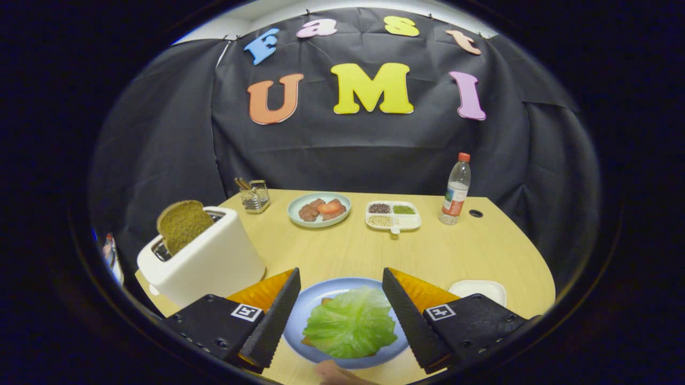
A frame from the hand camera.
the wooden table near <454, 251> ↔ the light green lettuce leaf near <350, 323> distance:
312 millimeters
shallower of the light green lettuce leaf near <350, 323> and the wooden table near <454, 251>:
The light green lettuce leaf
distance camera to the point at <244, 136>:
761 millimeters
